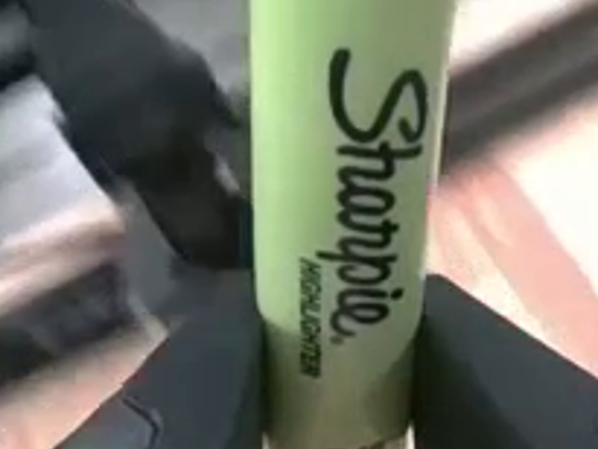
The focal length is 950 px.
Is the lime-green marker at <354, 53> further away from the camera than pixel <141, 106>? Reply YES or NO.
NO
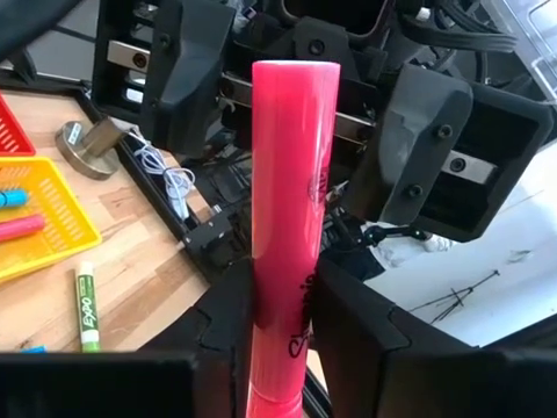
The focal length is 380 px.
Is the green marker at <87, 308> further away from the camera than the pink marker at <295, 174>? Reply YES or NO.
YES
